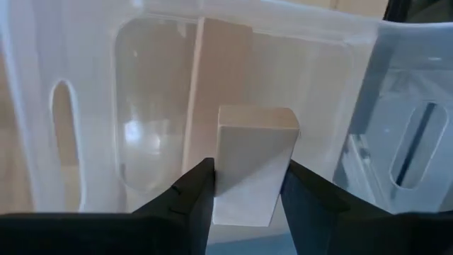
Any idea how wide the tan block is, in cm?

3 cm

